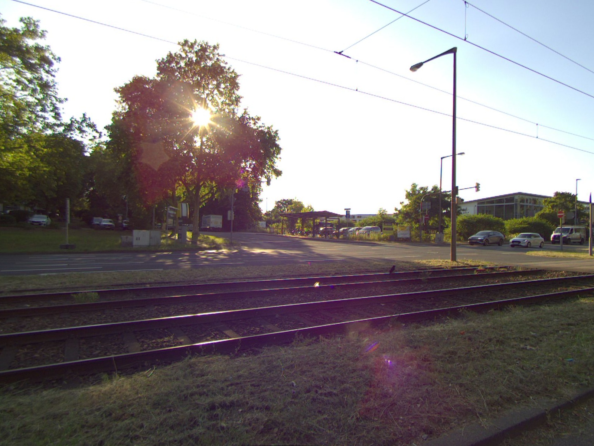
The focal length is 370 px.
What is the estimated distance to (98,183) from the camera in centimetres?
4519

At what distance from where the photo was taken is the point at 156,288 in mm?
8762

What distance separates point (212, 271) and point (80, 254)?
40.5 ft

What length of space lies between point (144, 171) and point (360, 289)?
23972 millimetres

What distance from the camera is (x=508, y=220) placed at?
60797 mm

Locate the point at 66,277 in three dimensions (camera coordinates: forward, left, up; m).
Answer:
(8.87, 5.73, -1.31)

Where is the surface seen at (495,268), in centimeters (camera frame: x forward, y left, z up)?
(1556, -828, -184)

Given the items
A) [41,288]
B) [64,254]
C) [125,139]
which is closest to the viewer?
[41,288]

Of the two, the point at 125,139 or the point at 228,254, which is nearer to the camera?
the point at 228,254

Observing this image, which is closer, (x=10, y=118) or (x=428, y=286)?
(x=428, y=286)

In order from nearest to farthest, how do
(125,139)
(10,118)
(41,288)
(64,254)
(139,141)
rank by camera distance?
(41,288) → (64,254) → (10,118) → (139,141) → (125,139)

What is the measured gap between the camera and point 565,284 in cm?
1088

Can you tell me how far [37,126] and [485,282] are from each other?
31442 mm

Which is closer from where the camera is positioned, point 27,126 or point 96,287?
point 96,287

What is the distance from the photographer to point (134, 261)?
15.3 metres

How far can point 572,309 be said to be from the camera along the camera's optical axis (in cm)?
665

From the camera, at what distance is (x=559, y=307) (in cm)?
662

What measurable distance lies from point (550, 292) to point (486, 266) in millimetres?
6659

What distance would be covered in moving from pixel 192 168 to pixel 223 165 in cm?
401

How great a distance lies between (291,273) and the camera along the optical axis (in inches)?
457

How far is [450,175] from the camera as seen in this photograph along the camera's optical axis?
17.8 meters

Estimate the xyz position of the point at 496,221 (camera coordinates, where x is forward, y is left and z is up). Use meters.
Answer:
(53.48, -28.51, 0.20)

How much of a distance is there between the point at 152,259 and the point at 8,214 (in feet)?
116
